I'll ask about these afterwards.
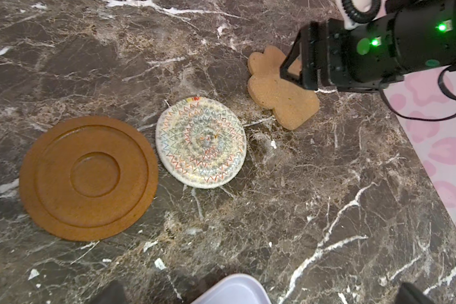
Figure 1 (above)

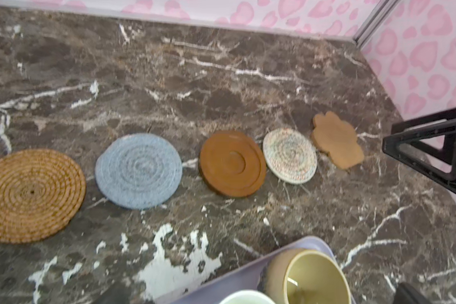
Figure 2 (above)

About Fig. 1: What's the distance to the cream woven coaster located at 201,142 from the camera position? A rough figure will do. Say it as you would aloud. twelve inches
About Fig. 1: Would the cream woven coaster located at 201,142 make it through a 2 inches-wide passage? no
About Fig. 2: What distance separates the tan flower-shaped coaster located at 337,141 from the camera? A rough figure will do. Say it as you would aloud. twenty-two inches
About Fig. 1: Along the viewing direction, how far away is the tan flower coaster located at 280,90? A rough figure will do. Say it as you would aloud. sixteen inches
